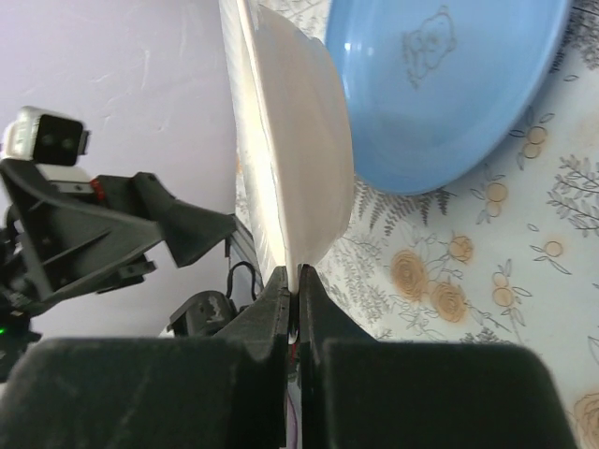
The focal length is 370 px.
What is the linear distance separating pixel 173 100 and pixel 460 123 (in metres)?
0.529

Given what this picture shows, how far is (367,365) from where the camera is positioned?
0.033 meters

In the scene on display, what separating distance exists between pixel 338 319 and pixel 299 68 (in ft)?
0.309

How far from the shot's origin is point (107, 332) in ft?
2.401

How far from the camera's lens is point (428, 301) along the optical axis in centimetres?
26.7

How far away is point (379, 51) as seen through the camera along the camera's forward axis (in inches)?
11.07

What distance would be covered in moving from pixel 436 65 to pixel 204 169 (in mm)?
526

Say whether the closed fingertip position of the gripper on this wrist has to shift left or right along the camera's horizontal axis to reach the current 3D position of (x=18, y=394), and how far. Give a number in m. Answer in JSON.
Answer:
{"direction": "left", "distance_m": 0.023}

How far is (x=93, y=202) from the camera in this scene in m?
0.308

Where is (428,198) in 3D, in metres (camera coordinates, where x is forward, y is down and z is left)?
(0.259, -0.021, -0.091)

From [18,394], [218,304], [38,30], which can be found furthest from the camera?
[38,30]

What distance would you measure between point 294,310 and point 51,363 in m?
0.075

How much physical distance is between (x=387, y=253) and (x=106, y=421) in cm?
28.8

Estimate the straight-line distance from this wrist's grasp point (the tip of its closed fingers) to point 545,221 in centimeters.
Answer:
13.5

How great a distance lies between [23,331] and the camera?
32.2cm

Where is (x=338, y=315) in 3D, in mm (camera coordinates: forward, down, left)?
(93, 22, -10)

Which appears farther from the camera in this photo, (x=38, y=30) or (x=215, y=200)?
(x=215, y=200)

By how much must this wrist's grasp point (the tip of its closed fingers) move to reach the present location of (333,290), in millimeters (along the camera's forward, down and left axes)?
(243, 47, -37)

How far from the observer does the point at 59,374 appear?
3.3cm

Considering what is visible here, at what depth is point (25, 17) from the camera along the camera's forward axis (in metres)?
0.504

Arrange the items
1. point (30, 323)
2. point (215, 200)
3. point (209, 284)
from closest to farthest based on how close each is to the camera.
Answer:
point (30, 323)
point (215, 200)
point (209, 284)

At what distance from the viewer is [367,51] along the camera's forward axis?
0.956 ft

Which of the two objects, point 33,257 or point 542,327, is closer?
point 542,327

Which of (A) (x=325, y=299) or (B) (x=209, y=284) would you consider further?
(B) (x=209, y=284)

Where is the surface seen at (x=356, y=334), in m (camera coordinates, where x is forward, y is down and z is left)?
(0.082, 0.024, -0.013)

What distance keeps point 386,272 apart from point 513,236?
12.0cm

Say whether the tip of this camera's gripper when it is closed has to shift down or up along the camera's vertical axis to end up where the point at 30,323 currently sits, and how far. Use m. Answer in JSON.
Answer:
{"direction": "down", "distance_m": 0.067}
